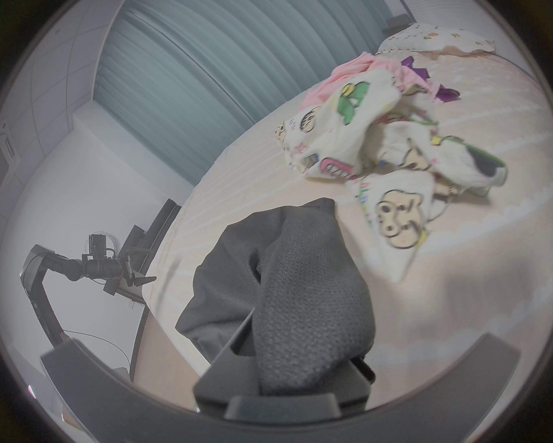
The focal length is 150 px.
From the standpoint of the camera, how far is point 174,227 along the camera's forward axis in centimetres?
75.2

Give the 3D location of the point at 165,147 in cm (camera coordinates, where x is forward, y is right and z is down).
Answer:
(175.8, -163.9, -110.0)

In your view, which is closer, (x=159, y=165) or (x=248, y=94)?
(x=248, y=94)

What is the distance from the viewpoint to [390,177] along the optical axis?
108 millimetres

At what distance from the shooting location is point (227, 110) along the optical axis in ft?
4.306

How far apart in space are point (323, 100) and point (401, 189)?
0.640 ft

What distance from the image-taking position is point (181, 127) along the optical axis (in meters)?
1.496

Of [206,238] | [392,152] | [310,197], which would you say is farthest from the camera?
[206,238]

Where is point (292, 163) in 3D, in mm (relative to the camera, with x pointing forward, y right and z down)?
(280, 33, -115)

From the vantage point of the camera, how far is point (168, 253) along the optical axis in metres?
0.563

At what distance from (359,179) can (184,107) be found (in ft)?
6.705

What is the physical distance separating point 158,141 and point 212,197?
213.8cm

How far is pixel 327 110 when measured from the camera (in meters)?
0.137

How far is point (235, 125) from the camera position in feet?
4.762

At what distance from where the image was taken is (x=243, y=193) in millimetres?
366

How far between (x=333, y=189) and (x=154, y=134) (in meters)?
2.583

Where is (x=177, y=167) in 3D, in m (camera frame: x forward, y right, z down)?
(2.056, -1.585, -0.883)

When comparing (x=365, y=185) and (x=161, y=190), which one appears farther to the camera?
(x=161, y=190)

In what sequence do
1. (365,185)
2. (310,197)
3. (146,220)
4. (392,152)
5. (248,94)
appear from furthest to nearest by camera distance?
(146,220) > (248,94) > (310,197) > (365,185) > (392,152)

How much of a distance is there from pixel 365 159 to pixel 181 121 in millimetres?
2139

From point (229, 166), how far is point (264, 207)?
1.716ft

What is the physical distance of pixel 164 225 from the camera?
1.918 metres

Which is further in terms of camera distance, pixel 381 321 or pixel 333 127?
pixel 333 127
